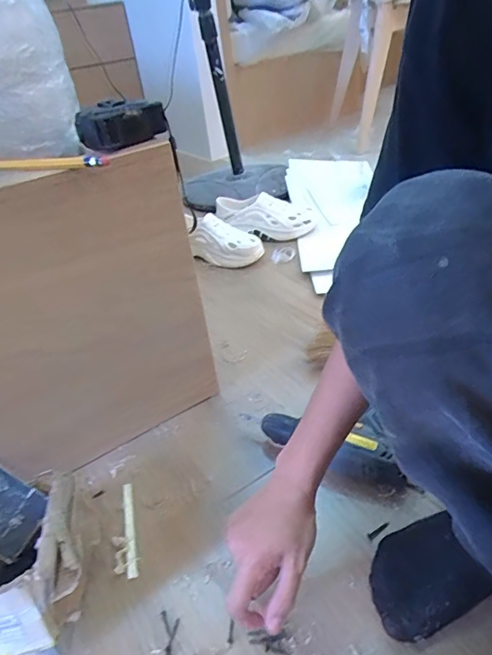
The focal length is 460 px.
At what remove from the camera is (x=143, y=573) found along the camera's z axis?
19.61 inches

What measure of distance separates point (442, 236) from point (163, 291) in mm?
435

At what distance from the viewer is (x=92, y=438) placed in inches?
24.00

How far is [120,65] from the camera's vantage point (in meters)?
2.09

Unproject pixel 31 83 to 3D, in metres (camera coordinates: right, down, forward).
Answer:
(-0.224, -0.255, 0.477)

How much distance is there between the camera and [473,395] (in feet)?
0.69

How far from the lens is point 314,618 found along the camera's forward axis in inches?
17.49

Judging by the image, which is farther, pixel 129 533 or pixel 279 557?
pixel 129 533

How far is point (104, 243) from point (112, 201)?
0.155 feet

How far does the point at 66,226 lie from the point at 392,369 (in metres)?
0.38

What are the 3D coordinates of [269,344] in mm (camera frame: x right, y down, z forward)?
(42, 30, 808)

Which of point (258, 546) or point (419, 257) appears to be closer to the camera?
point (419, 257)

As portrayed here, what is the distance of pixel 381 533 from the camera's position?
19.90 inches

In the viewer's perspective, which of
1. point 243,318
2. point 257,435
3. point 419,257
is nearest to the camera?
point 419,257

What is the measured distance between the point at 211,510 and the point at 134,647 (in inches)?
6.23

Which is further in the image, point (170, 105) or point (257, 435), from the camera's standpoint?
point (170, 105)

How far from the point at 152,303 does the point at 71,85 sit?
271 mm

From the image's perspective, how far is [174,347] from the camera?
2.061 ft

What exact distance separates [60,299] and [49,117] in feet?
0.66

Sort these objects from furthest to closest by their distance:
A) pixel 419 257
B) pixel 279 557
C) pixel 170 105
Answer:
pixel 170 105 → pixel 279 557 → pixel 419 257

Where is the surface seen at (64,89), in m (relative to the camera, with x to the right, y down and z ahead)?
(-0.205, -0.269, 0.517)

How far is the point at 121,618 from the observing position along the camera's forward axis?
1.512 feet

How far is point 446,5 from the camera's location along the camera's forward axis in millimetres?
232
